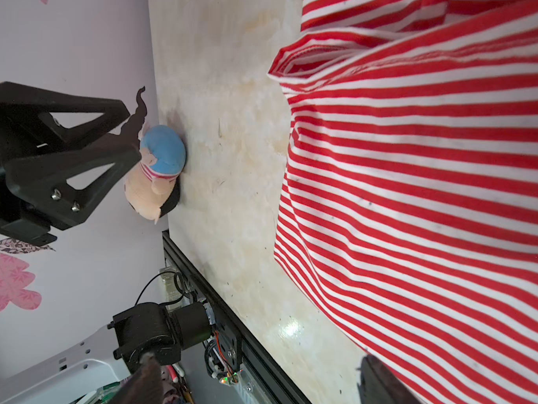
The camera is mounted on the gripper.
If the photo were flipped vertically, which side would the plush toy be on, right or left? Left.
Turning the camera which way, left or right, would fail to move the plush toy toward the centre of the frame? Right.
Turned upside down by a half turn, would the image show the striped cloth located at (464, 228) in its right half? No.
